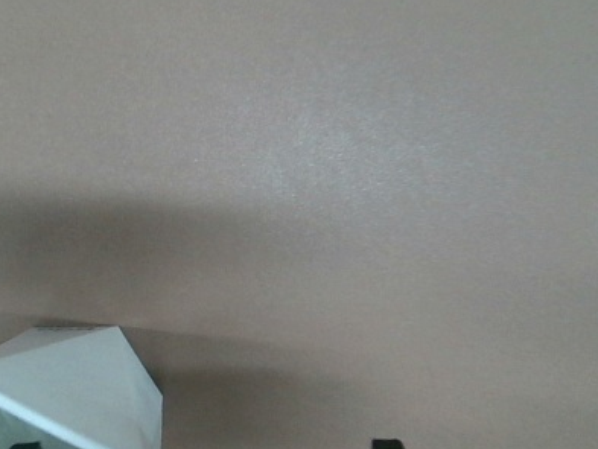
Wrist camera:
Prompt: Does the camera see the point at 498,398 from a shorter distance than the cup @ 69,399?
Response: no

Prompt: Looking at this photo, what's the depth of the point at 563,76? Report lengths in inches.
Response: approximately 9.1 in

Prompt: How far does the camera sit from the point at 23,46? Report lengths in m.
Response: approximately 0.205 m

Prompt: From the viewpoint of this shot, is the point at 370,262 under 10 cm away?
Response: no

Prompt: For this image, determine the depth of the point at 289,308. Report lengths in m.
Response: approximately 0.224 m

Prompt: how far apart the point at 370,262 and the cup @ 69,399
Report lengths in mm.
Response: approximately 120 mm

